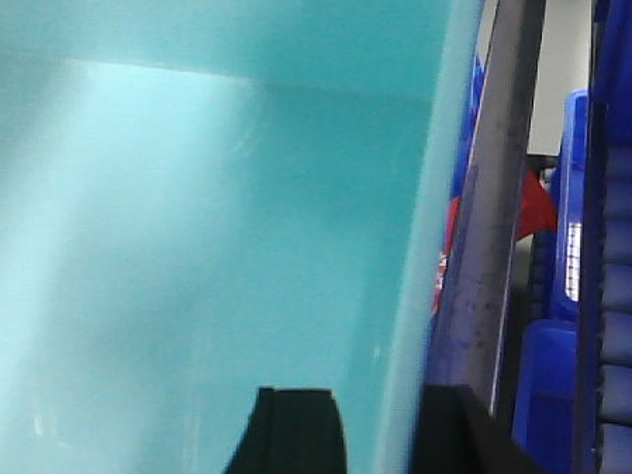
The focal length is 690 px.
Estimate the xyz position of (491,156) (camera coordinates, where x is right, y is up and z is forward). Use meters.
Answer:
(0.114, 0.052, 0.447)

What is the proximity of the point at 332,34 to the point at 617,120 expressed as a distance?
13.48 inches

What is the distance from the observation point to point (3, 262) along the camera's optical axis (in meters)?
0.226

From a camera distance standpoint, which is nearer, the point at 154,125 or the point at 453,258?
the point at 154,125

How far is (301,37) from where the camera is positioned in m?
0.249

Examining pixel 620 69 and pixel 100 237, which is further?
pixel 620 69

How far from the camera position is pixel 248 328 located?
0.233m

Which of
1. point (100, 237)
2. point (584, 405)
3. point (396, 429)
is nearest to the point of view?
point (396, 429)

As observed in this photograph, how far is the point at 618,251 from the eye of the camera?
461mm

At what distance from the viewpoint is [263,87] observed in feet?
0.804

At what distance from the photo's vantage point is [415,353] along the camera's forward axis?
0.106 m

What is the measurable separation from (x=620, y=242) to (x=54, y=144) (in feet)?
1.221

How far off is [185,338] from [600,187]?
0.365 meters

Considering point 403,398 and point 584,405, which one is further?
point 584,405

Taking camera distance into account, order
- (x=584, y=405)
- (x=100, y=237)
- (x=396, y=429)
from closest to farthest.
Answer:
(x=396, y=429), (x=100, y=237), (x=584, y=405)

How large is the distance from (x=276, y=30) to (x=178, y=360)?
12.1 cm

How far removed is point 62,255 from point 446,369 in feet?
0.678

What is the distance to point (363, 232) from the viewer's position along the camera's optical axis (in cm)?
23.0

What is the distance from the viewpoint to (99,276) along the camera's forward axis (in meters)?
0.229

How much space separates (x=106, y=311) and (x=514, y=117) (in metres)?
0.319

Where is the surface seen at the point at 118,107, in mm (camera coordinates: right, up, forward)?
(-66, 43, 240)

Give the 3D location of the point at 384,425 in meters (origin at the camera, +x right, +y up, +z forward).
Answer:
(0.009, -0.026, 0.095)

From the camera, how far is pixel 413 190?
0.237 m
